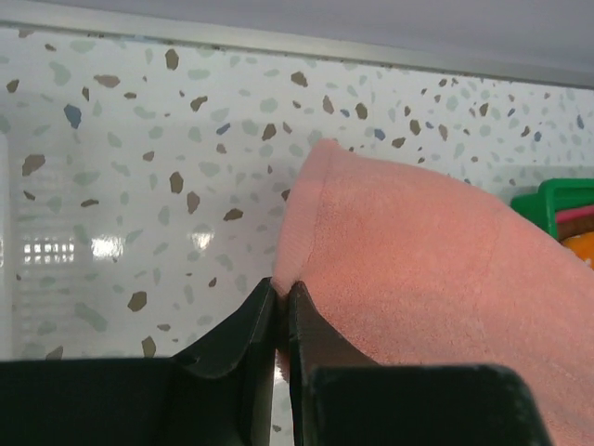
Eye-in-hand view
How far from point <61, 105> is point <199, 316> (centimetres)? 22.2 centimetres
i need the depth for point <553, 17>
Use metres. 0.404 metres
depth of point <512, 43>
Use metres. 0.454 metres
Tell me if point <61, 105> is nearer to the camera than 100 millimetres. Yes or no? No
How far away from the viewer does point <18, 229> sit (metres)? 0.296 metres
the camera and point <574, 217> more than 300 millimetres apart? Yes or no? Yes
